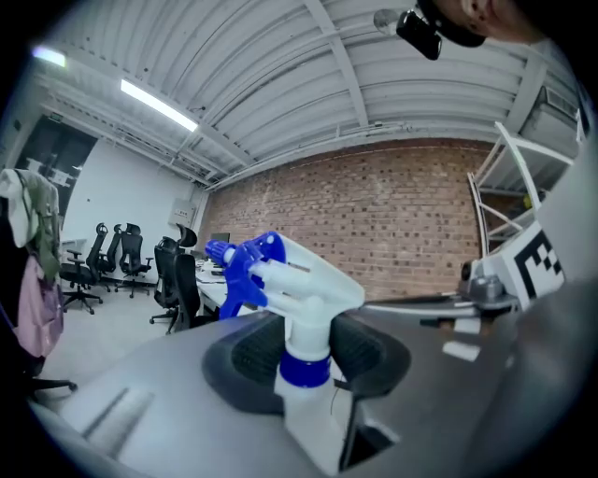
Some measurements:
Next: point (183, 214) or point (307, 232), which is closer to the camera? Point (307, 232).
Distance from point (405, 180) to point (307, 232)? 3.5 feet.
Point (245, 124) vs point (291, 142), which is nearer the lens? Point (245, 124).
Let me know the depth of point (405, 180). 3.5 feet.
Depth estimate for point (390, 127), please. 3.4 feet.
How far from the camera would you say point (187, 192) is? 7.9 feet.
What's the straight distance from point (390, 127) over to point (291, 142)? 4.3 feet.
